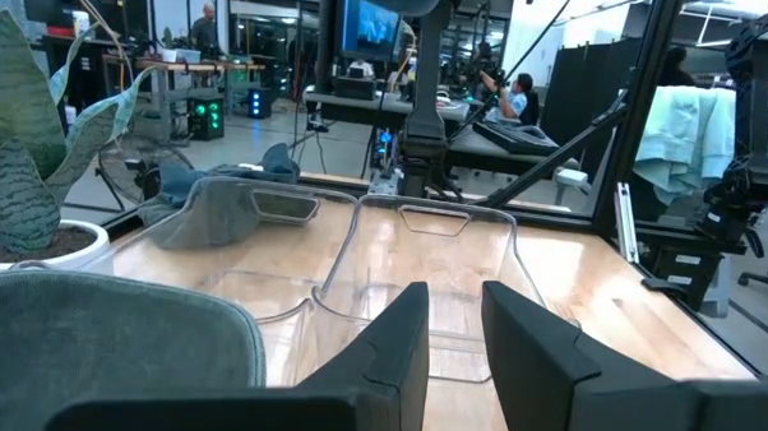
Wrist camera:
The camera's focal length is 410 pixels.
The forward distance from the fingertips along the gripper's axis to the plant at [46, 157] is 20 cm.
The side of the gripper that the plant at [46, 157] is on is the left.
